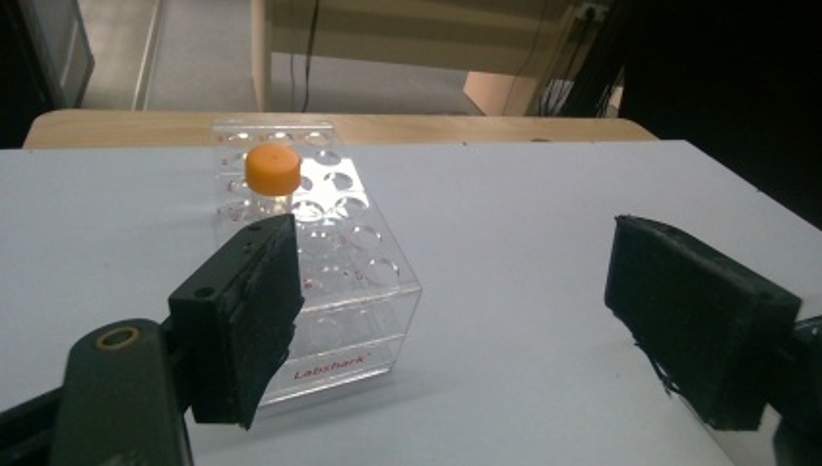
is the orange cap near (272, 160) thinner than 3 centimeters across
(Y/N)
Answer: Y.
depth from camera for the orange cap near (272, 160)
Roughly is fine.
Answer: 16 centimeters, roughly.
